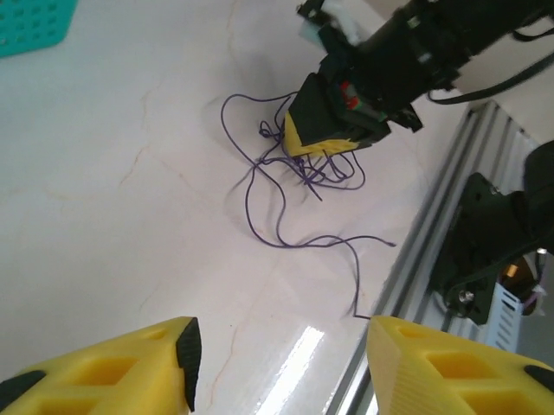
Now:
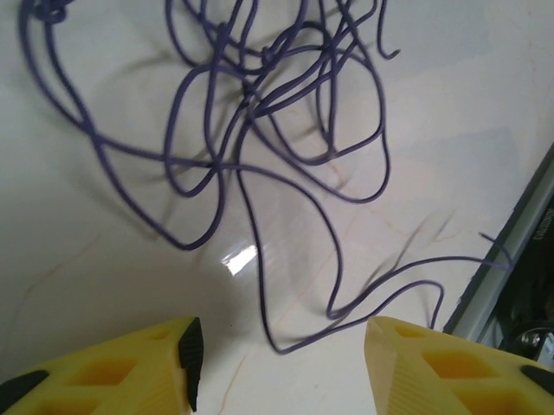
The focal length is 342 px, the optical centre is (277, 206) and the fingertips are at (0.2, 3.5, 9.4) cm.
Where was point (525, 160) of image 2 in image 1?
[415, 186]
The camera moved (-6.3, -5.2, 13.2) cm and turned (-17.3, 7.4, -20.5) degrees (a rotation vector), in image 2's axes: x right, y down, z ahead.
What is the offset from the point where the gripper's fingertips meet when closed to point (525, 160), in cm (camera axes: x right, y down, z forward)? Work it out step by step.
In image 1: (415, 186)
Lens distortion: small
Corrected for the turn = (415, 186) rotated by (17.3, -7.4, 20.5) degrees = (388, 126)
Parallax in x = 388 − 525 = -137 px
Pixels from centre = 388 − 277 = 111 px
Depth = (focal length × move right − pixels from centre × move ahead) / parallax = (342 × (-6.3) − 111 × 13.2) / (-137) = (-2154.6 − 1465.2) / (-137) = -3619.8 / (-137) = 26.4 cm
Right of the camera ≈ 19.4 cm
Down from the camera ≈ -3.7 cm
From the fingertips = (right, down, depth) − fingertips = (19.4, -3.7, 26.4) − (0.2, 3.5, 9.4) = (19.2, -7.2, 17.0) cm
Would closing now pinch that exact spot? no
